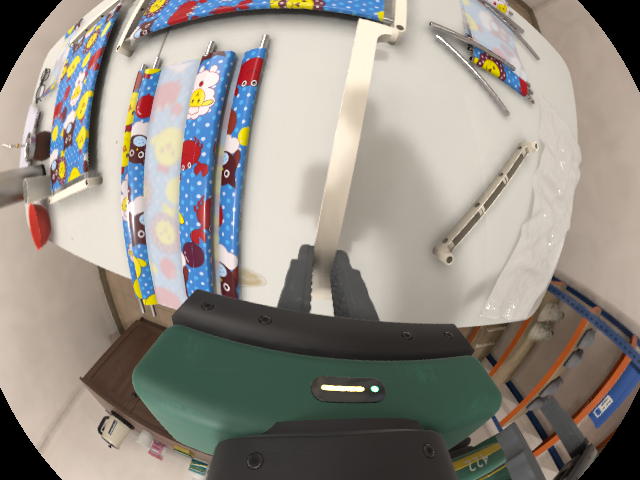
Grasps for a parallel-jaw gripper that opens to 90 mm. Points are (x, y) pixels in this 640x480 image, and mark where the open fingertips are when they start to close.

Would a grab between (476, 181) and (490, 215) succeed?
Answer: Yes

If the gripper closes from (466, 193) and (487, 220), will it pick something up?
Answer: Yes

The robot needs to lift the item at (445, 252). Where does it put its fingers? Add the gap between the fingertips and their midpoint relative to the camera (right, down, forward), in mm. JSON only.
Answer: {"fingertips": [[484, 178], [495, 203]], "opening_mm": 45, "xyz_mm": [253, -72, 239]}

